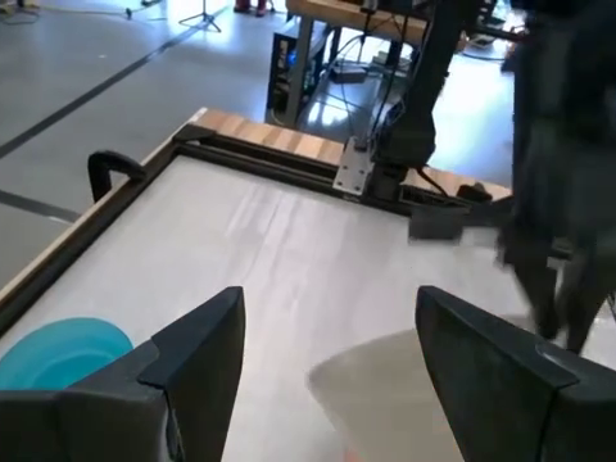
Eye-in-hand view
Input: L/R offset to the turquoise bowl at pixel <58, 353> from the tips?
Output: 0.237 m left
Input: How deep is the turquoise bowl at pixel <58, 353> relative to the fingertips, in the gripper's pointing direction?
Output: 0.237 m
Input: Teleop check: in the wrist view, should I jog up or down to line up with the turquoise bowl at pixel <58, 353>, and how far?
Output: 0.187 m down
